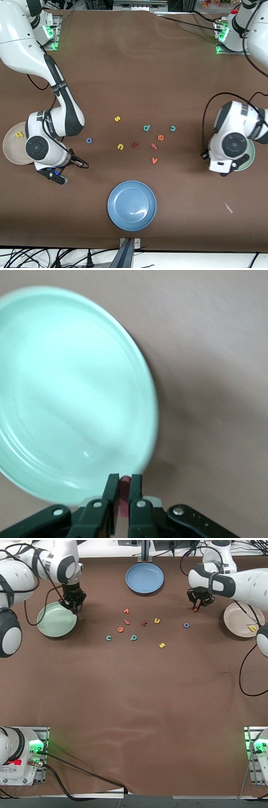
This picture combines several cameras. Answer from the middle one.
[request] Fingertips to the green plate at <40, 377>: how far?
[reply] 13.4 centimetres
